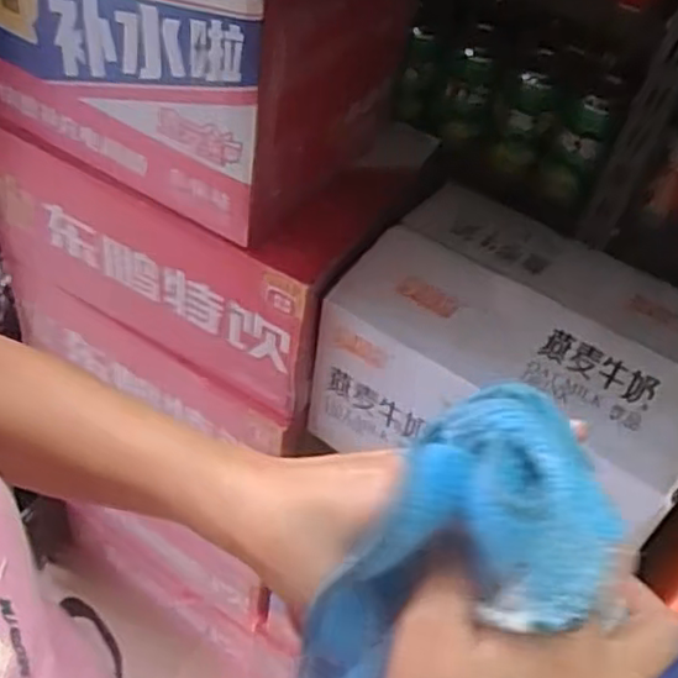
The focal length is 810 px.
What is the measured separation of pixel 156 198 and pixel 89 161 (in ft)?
0.288

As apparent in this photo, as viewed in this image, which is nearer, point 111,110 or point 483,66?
point 111,110

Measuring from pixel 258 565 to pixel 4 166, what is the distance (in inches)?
26.13

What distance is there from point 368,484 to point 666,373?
1.378 ft

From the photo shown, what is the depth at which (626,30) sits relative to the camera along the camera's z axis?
71.7cm

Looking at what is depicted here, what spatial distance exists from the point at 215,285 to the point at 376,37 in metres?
0.267

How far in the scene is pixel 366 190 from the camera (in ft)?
2.553

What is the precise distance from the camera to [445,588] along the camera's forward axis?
0.284m

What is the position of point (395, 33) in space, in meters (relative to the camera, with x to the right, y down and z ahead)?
(0.054, -0.288, 0.746)

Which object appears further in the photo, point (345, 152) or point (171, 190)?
point (345, 152)

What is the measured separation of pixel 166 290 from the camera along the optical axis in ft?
2.624

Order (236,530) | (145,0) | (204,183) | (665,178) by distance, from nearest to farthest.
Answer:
(236,530)
(145,0)
(204,183)
(665,178)

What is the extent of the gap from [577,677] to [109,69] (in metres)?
0.593

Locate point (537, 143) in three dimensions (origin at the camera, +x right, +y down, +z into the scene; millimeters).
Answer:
(197, -195, 804)

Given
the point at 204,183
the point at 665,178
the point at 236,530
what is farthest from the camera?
the point at 665,178

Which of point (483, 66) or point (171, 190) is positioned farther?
point (483, 66)

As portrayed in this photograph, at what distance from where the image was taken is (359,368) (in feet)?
2.416

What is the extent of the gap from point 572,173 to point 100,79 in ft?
1.492

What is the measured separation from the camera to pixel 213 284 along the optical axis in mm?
748

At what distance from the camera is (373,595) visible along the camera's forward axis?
0.988ft

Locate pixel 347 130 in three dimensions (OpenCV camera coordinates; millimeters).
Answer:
(8, -202, 767)

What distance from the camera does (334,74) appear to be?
0.658 meters

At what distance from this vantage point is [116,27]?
0.637 m
